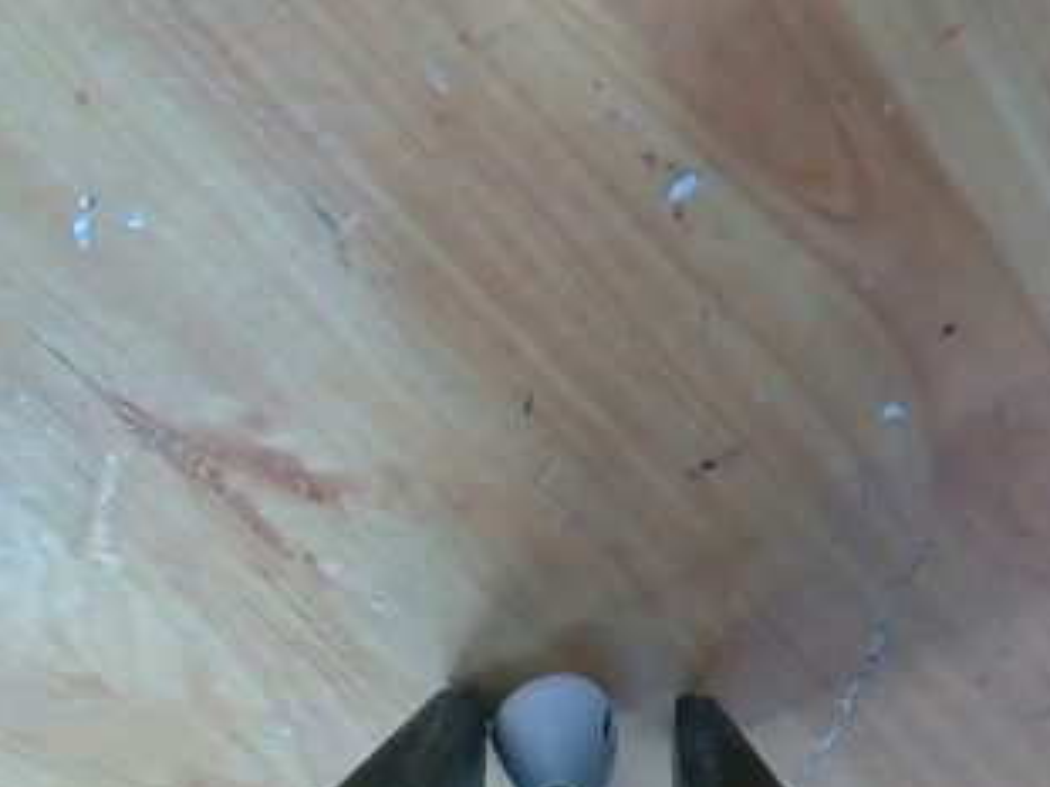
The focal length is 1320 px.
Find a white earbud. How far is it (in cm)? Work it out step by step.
Location: (555, 734)
Endpoints: (504, 770), (612, 770)
Size in pixels = 612 - 504 = 108 px
Real size ~ 1.2 cm
Depth = focal length * real size / size in pixels = 1320 * 1.2 / 108 = 14.7 cm
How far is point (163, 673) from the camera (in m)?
0.148
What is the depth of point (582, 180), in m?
0.107
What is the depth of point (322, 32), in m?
0.100
